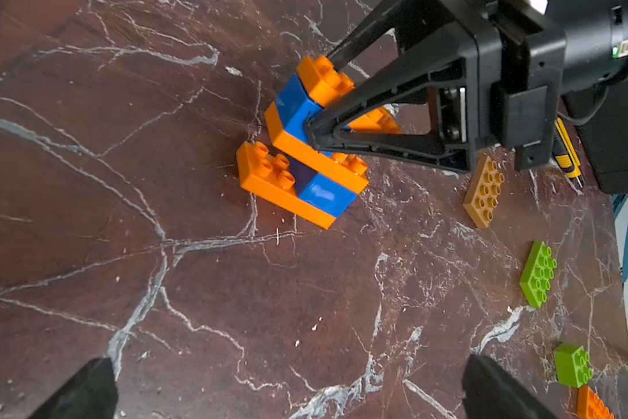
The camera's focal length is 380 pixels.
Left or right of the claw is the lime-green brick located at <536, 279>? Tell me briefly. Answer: Right, no doubt.
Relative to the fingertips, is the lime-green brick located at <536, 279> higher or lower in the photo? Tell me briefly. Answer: The lime-green brick located at <536, 279> is higher in the photo.
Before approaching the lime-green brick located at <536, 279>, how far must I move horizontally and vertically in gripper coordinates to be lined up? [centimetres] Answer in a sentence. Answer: Move the gripper 26.2 cm to the right and 20.2 cm down.
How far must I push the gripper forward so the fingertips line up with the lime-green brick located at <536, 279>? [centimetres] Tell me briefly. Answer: 24.3 cm.
